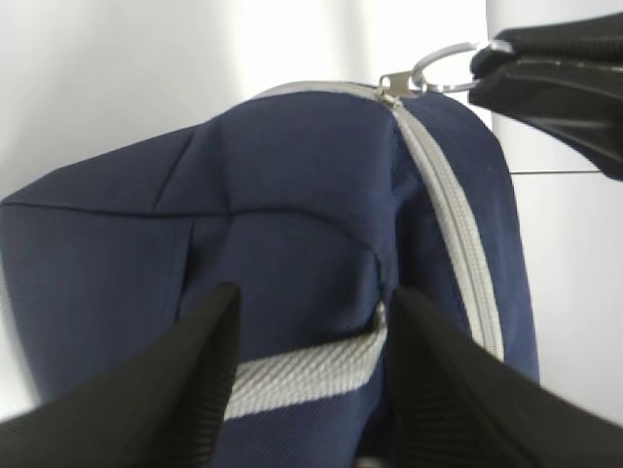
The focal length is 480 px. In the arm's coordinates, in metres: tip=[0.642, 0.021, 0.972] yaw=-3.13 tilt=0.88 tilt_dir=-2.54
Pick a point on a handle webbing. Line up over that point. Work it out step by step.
Handle webbing: at (303, 381)
Spot straight below the gripper: (282, 337)
Error right in the image ≈ 0.001 m
Error up in the image ≈ -0.010 m
Image right, in the arm's axes = (cos(yaw), sin(yaw)) = (cos(-3.13), sin(-3.13)) = (-1.000, -0.012)
Image up, in the arm's axes = (-sin(yaw), cos(yaw)) = (0.012, -1.000)
Move = error right · image right + error up · image up = 0.001 · (-1.000, -0.012) + (-0.010) · (0.012, -1.000) = (-0.001, 0.010) m
New position = tip + move = (0.642, 0.021) + (-0.001, 0.010) = (0.641, 0.031) m
Length of the move = √((-0.001)² + 0.010²) = 0.010 m
Already lined up (within 0.02 m)? 0.010 < 0.02, so yes
